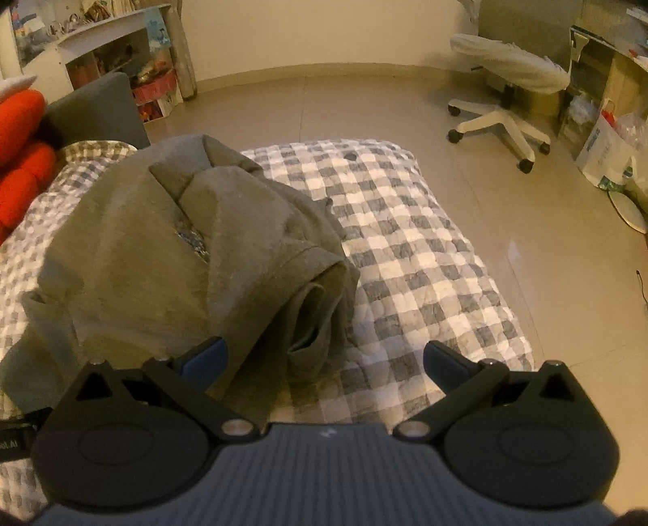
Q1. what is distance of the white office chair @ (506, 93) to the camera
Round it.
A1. about 93 cm

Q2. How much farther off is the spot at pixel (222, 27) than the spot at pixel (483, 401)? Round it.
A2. about 118 cm

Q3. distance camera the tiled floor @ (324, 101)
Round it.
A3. about 129 cm

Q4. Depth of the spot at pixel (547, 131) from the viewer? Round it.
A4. about 118 cm

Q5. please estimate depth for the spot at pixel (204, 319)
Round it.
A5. about 16 cm

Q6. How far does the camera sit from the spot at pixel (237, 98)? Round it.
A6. about 140 cm

